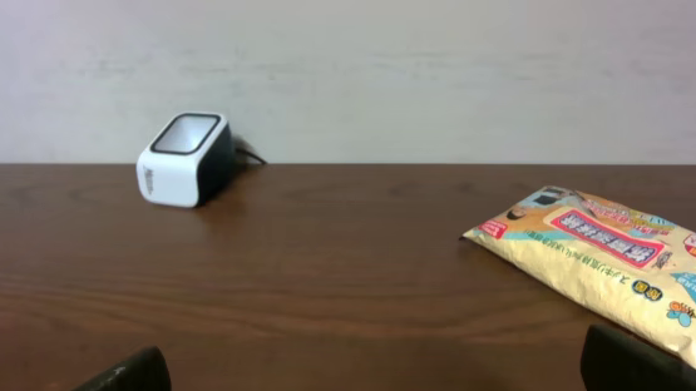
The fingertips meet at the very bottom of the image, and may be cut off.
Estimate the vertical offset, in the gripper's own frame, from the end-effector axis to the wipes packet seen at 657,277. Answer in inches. It's 4 inches down.
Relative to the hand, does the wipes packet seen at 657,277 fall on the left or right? Pretty sure it's right.
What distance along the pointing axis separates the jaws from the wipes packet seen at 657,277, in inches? 8 inches in the pointing direction.
